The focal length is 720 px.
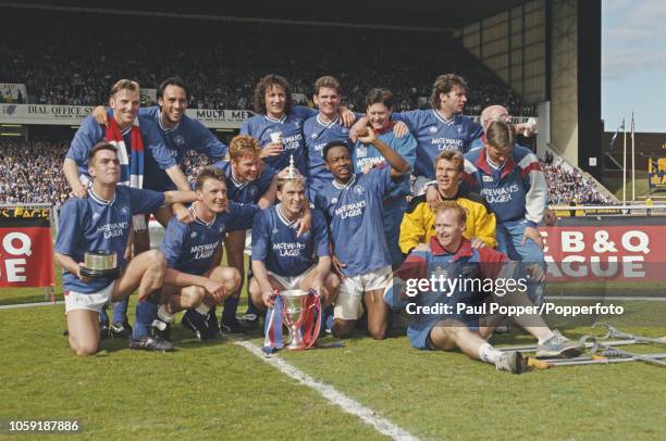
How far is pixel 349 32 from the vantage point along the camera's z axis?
1683 inches

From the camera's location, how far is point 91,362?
5012 mm

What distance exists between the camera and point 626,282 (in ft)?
30.0

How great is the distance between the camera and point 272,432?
11.2 feet

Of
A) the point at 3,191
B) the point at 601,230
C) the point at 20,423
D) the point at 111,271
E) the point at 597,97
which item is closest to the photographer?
the point at 20,423

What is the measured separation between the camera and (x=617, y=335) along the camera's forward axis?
5496 millimetres

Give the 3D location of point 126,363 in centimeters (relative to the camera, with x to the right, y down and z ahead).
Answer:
(-143, 99, 498)

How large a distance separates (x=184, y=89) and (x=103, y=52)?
31970mm

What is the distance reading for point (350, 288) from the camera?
234 inches

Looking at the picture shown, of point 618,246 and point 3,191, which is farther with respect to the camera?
point 3,191

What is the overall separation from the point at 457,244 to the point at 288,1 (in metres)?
35.0

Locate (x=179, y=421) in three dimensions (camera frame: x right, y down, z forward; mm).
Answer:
(-771, 1011, 3602)

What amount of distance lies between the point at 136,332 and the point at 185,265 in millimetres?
667

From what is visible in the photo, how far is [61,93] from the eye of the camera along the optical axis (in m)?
31.8

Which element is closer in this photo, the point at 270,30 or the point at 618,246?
the point at 618,246

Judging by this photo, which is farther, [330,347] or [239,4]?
[239,4]

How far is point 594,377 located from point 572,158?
35.6 m

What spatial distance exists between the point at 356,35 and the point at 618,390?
40.5m

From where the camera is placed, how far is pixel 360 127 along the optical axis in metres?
6.10

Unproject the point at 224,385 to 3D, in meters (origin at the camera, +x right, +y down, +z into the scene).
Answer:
(-0.65, 0.99, 4.34)

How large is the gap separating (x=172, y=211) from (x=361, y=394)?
2846mm

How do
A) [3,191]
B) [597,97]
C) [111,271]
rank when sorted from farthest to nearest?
[597,97]
[3,191]
[111,271]

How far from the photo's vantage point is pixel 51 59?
34156 millimetres
